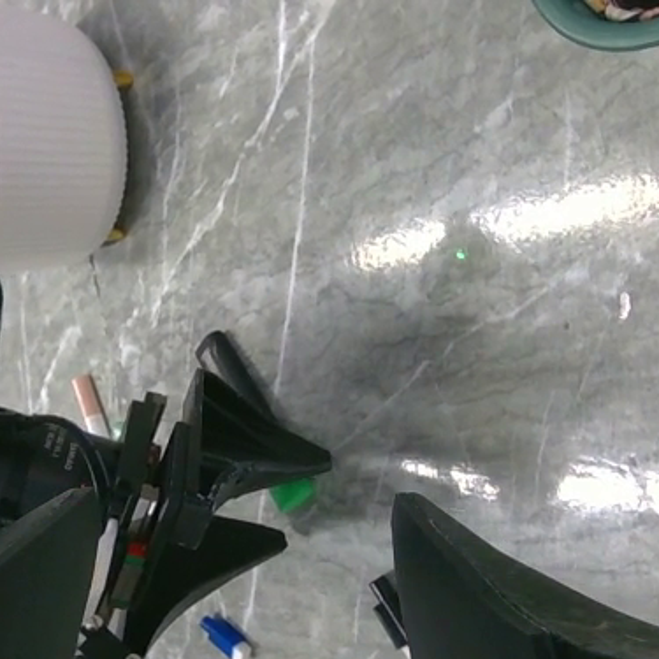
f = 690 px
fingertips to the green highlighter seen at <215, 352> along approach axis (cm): 19.4
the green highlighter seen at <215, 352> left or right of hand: left
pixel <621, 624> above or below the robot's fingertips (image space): below
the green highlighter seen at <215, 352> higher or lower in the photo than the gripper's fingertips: higher
